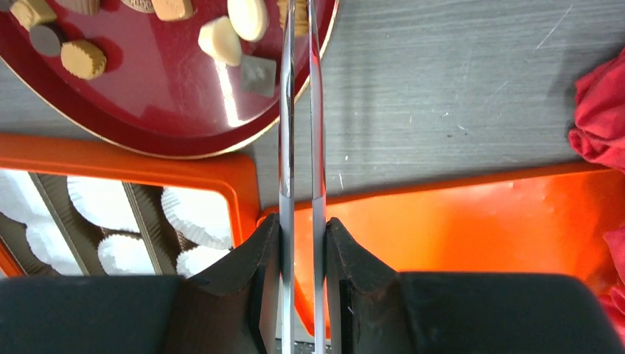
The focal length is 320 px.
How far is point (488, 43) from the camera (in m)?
0.21
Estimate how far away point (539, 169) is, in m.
0.25
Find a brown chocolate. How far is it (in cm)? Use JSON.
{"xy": [46, 35], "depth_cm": 25.5}
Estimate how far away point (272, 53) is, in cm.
24.3
